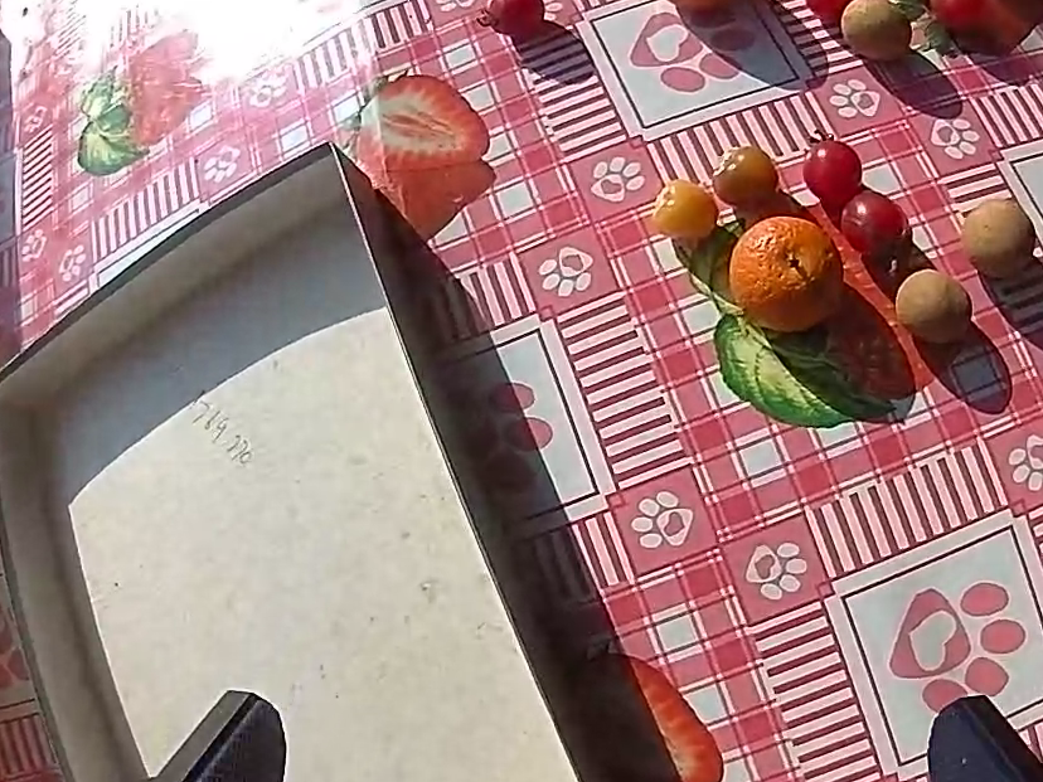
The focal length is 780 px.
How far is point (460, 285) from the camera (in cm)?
27.8
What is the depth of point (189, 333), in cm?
28.9
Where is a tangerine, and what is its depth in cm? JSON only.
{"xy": [785, 271], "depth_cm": 23.1}
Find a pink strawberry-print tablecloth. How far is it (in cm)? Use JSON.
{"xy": [847, 496], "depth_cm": 24.9}
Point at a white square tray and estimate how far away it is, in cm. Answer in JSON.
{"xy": [294, 571], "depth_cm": 27.1}
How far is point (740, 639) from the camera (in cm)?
25.0
